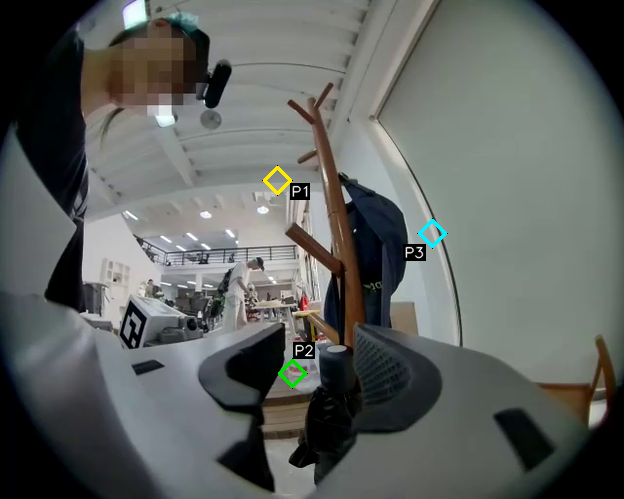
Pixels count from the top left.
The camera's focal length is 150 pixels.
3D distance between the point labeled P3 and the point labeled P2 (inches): 70.0
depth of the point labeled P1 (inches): 78.0
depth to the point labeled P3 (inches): 28.6
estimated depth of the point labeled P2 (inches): 51.0
